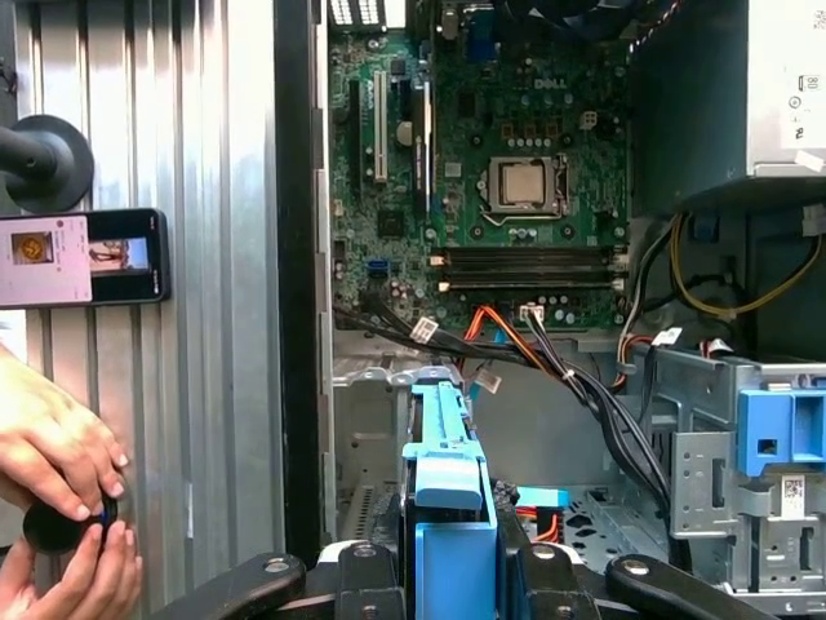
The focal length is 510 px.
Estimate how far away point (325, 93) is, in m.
0.271
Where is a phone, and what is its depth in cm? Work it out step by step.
Pixel: (81, 257)
Edges: (82, 212), (85, 303)
Apparent size = √((85 - 82)² + (303 - 212)²) = 91 px
Actual size ≈ 7.7 cm
Depth = focal length × actual size / apparent size = 510 × 7.7 / 91 = 43.2 cm
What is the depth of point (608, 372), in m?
0.433
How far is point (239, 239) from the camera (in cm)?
43.6
